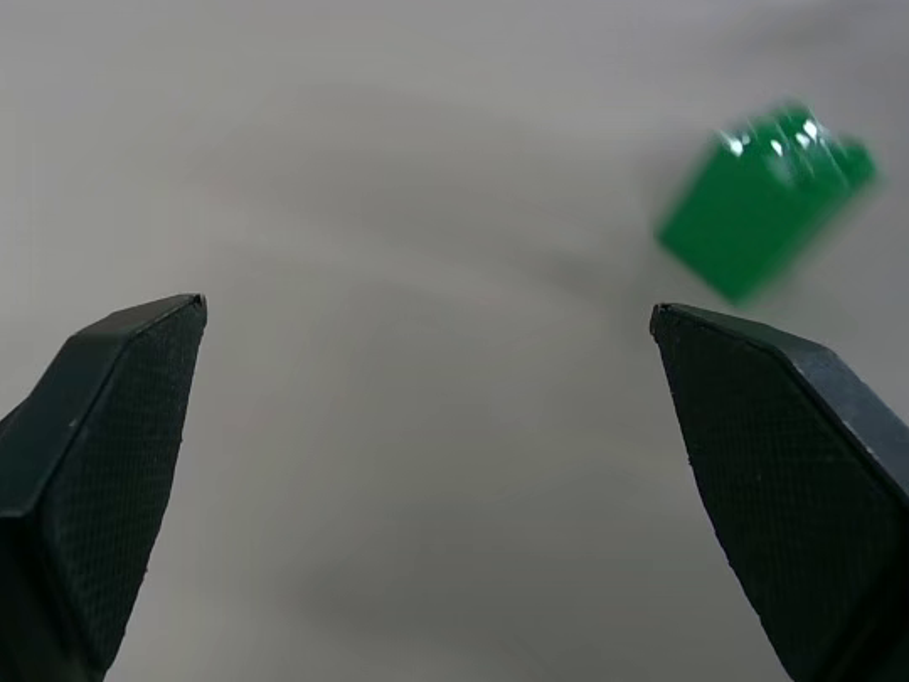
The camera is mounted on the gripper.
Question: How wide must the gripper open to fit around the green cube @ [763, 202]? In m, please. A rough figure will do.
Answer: 0.04 m

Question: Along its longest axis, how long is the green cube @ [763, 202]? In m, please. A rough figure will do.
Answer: 0.05 m

